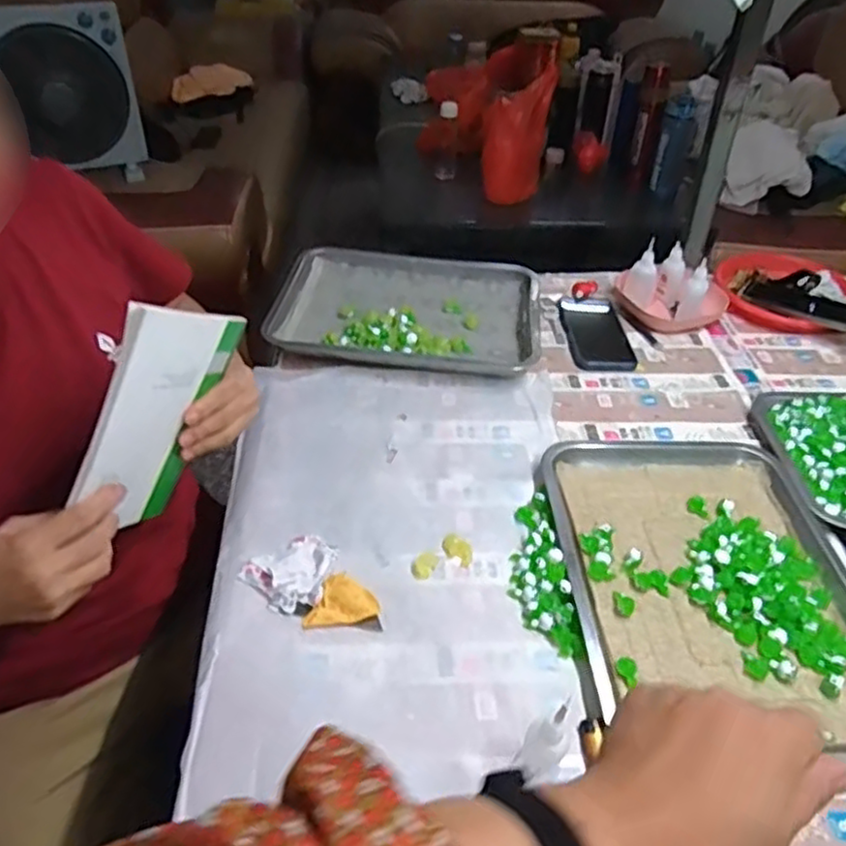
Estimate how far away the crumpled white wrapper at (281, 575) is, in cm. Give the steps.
Edges: (325, 542), (268, 605)
True size parallel to the image plane ≈ 7.7 cm
Size in pixels = √((325 − 268)² + (605 − 542)²) = 85 px
Focal length ≈ 700 px
Depth = focal length × true size / size in pixels = 700 × 7.7 / 85 = 63.4 cm
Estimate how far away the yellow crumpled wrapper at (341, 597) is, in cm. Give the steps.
Edges: (304, 616), (379, 616)
True size parallel to the image plane ≈ 6.6 cm
Size in pixels = 379 − 304 = 75 px
Depth = focal length × true size / size in pixels = 700 × 6.6 / 75 = 61.6 cm
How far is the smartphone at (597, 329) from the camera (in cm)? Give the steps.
Edges: (560, 299), (635, 368)
True size parallel to the image plane ≈ 14.0 cm
Size in pixels = √((635 − 560)² + (368 − 299)²) = 102 px
Depth = focal length × true size / size in pixels = 700 × 14.0 / 102 = 96.1 cm
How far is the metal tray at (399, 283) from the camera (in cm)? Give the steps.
Edges: (275, 298), (539, 325)
True size parallel to the image plane ≈ 36.8 cm
Size in pixels = √((539 − 275)² + (325 − 298)²) = 265 px
Depth = focal length × true size / size in pixels = 700 × 36.8 / 265 = 97.2 cm
